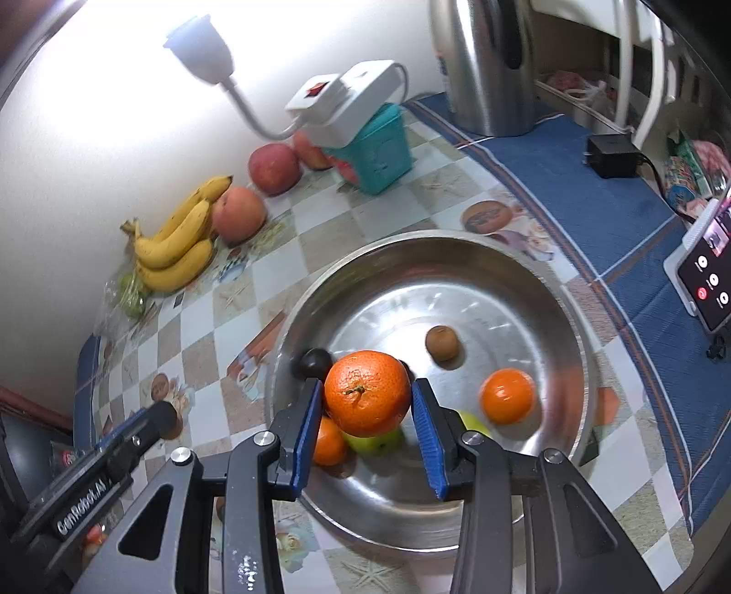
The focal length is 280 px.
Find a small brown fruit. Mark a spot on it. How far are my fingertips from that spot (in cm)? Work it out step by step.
Where the fingertips would meet: pixel (366, 391), depth ~ 12.9 cm
Small brown fruit: pixel (441, 343), depth ~ 18.4 cm
Ahead = object depth - fingertip depth = 18.4 - 12.9 = 5.5 cm
Right of the fingertips ~ 5.1 cm
Down from the fingertips ~ -1.7 cm
Total distance = sqrt(ahead**2 + right**2 + down**2) = sqrt(5.5**2 + 5.1**2 + (-1.7)**2) = 7.7 cm
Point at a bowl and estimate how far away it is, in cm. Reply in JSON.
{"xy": [567, 320], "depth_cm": 14.9}
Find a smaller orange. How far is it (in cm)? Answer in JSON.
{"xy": [328, 441], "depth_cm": 17.3}
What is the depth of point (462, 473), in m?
0.067
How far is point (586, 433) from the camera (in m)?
0.117
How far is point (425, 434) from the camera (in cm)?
9.0
